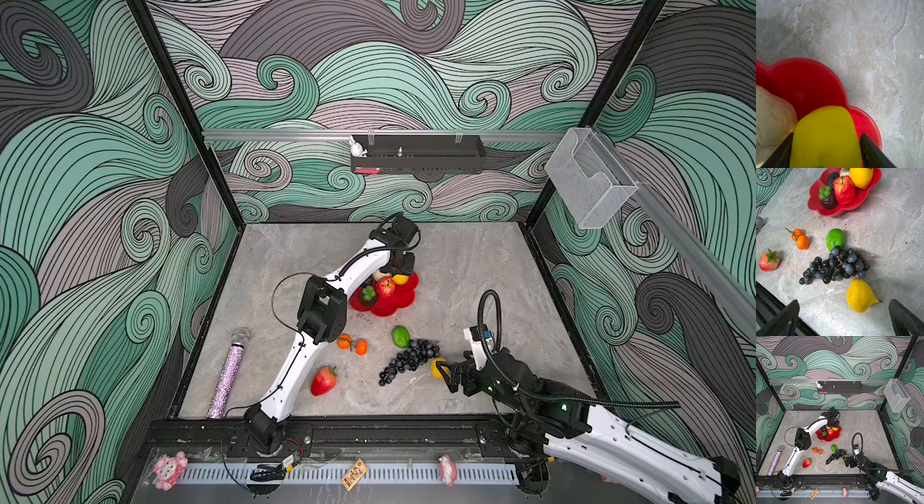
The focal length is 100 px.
Is the red scalloped fruit bowl seen at x=793, y=79 still farther away than 0.89 in along the line the tool tip is pointing?
a: Yes
b: No
a
If I want the fingers aimed exactly at the red scalloped fruit bowl seen at x=793, y=79, how do I shift them without going forward?
a: 1.4 in right / 1.5 in up
b: 1.4 in right / 1.5 in down
c: 1.4 in left / 1.5 in up
d: 1.4 in left / 1.5 in down
c
